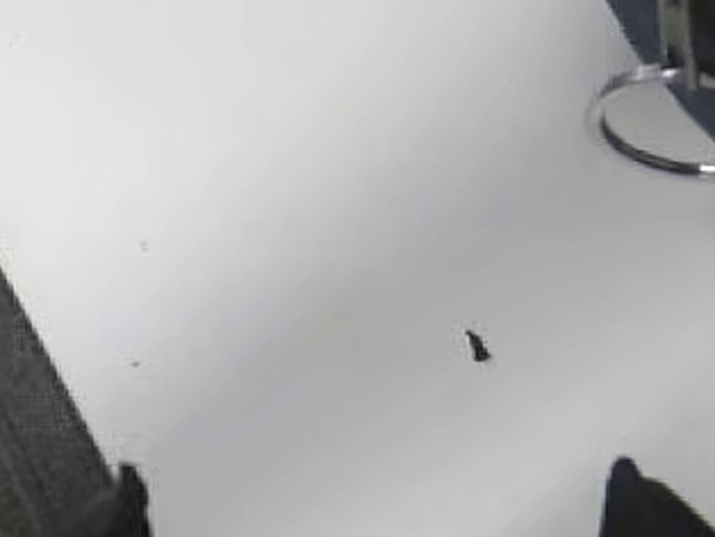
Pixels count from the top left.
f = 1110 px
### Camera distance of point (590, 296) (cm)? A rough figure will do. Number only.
22

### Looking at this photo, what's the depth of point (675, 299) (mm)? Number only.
214

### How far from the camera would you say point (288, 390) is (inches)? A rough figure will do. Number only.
9

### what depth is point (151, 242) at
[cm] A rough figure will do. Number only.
27

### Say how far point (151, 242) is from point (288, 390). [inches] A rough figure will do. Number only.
2

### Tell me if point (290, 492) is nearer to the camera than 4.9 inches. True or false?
false

